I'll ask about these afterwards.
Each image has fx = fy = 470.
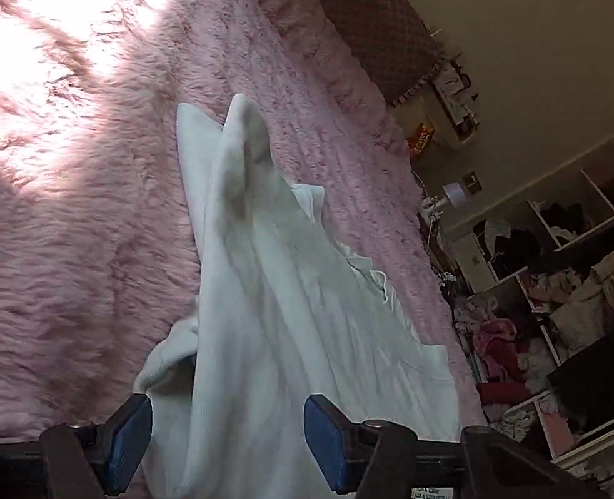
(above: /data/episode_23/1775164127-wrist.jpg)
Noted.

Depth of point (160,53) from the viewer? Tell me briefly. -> In camera coordinates, point (160,53) has a depth of 0.333 meters.
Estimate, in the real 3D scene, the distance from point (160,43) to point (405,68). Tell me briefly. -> The distance from point (160,43) to point (405,68) is 1.881 meters.
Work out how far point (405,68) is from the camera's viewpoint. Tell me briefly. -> The distance from the camera to point (405,68) is 2.013 meters.
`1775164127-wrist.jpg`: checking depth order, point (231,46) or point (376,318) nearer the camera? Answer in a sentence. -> Between point (376,318) and point (231,46), the nearer to the camera turns out to be point (376,318).
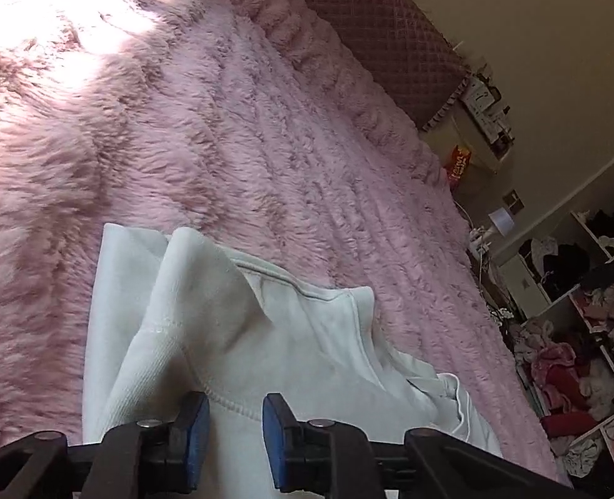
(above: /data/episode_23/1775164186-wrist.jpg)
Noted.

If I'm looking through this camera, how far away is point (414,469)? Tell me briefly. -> Point (414,469) has a depth from the camera of 0.085 meters.
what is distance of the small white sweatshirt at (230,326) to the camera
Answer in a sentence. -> The depth of the small white sweatshirt at (230,326) is 0.165 meters.
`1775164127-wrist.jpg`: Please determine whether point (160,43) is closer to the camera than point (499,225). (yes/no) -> yes
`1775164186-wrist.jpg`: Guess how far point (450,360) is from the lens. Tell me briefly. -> The depth at point (450,360) is 0.477 meters.
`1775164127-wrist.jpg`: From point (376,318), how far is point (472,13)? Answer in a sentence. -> A straight line from point (376,318) to point (472,13) would be 2.228 meters long.
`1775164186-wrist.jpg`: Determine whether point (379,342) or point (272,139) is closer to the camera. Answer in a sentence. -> Comparing how far point (379,342) and point (272,139) are from the camera, the nearer is point (379,342).
